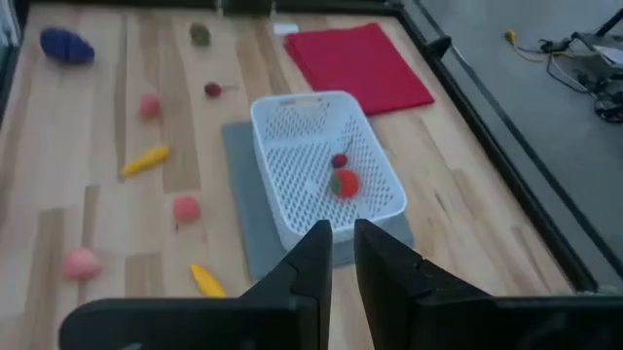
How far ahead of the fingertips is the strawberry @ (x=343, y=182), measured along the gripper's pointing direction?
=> 29.9 cm forward.
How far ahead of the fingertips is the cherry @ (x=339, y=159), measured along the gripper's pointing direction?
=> 34.6 cm forward.
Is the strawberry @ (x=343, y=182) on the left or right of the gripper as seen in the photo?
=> Hmm, right.
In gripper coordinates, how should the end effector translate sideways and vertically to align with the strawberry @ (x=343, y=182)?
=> It's 3.0 cm right and 10.1 cm down.
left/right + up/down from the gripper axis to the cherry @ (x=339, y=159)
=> Go 2.8 cm right and 8.4 cm down.
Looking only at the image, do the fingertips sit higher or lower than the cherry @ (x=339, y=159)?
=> In the image, the fingertips appear lower than the cherry @ (x=339, y=159).
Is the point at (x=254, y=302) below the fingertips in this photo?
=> Yes.
